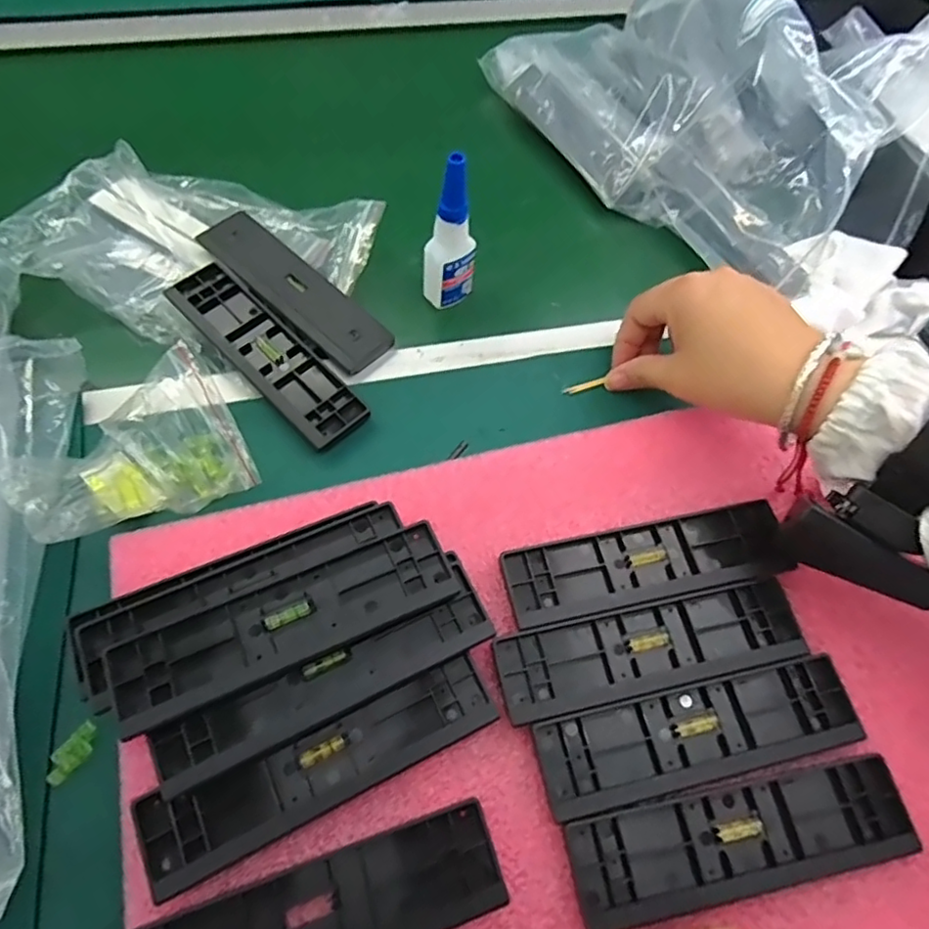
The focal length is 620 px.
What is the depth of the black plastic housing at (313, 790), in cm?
28.2
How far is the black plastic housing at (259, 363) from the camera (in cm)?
40.1
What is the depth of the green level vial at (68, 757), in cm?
29.7
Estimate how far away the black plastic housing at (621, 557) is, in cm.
33.8
